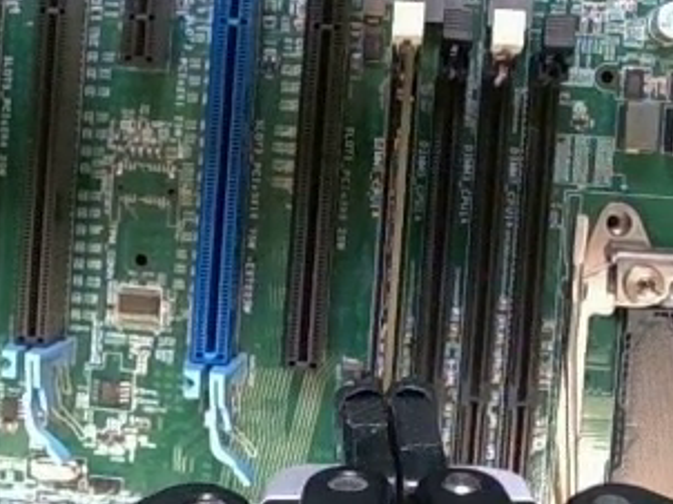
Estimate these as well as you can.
- closest to lens, the point at x=210, y=498 or the point at x=605, y=1: the point at x=210, y=498
- the point at x=34, y=5 depth value: 198 millimetres
- the point at x=123, y=7 depth: 197 millimetres
- Euclidean distance the point at x=61, y=253 to the point at x=620, y=478: 135 millimetres
- the point at x=61, y=253 camera range: 202 millimetres
- distance from the point at x=34, y=5 to the point at x=123, y=7: 21 millimetres
